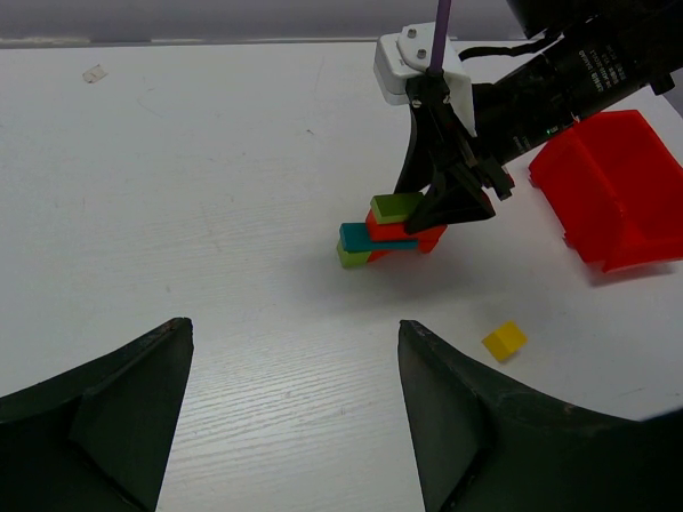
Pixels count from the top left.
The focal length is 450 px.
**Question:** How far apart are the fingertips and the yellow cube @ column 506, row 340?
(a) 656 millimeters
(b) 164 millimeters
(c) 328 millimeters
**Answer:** (c)

